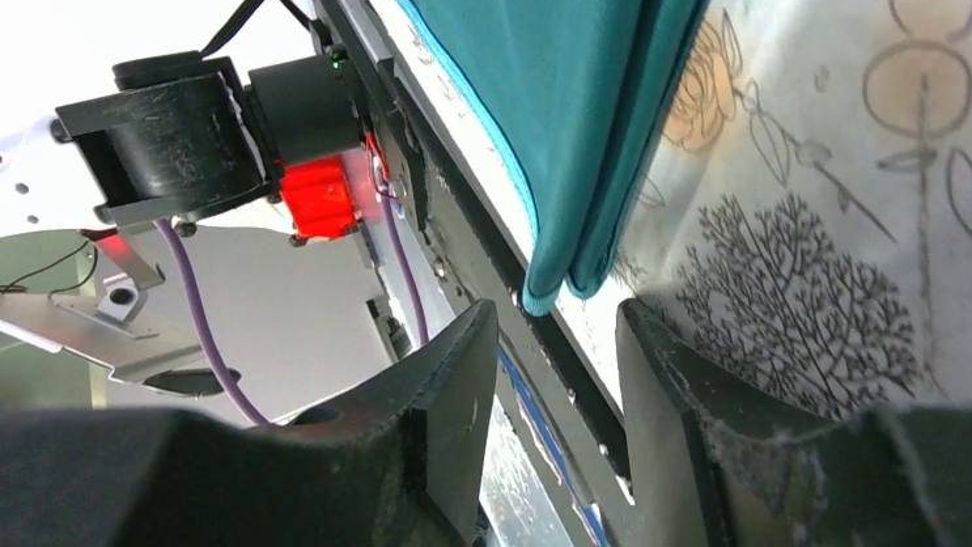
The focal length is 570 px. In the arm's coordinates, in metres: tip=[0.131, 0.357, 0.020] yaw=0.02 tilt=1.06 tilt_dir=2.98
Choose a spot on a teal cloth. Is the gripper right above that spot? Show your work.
Teal cloth: pixel (552, 4)
Spot straight below the gripper: (557, 308)
Offset right in the image ≈ -0.022 m
Offset up in the image ≈ 0.070 m
Image right, in the arm's axes = (cos(yaw), sin(yaw)) = (cos(0.02), sin(0.02)) = (1.000, 0.020)
Image up, in the arm's axes = (-sin(yaw), cos(yaw)) = (-0.020, 1.000)
Move = offset right × image right + offset up × image up = -0.022 × (1.000, 0.020) + 0.070 × (-0.020, 1.000) = (-0.023, 0.070) m
Target = tip + move = (0.131, 0.357) + (-0.023, 0.070) = (0.108, 0.427) m
Distance to move = √((-0.023)² + 0.070²) = 0.074 m
Lined up (within 0.02 m)? 0.074 ≥ 0.02, so no
